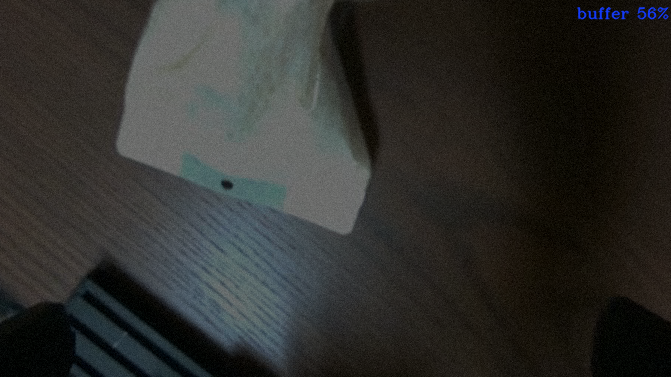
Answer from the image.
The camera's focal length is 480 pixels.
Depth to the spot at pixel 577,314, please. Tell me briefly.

313 mm from the camera.

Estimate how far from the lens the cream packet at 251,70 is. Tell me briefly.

252 mm.

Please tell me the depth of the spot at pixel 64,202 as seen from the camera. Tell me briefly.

It's roughly 300 mm from the lens.

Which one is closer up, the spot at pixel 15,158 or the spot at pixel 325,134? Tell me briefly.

The spot at pixel 325,134, it seems.

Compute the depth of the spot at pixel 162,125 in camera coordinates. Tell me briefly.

Depth: 279 mm.

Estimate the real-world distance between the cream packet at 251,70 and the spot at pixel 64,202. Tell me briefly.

My estimate is 156 mm.

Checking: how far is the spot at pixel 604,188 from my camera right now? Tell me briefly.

About 298 mm.

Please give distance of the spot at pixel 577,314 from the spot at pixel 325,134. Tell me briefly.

Just about 198 mm.

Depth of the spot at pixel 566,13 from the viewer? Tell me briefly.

That's 279 mm.

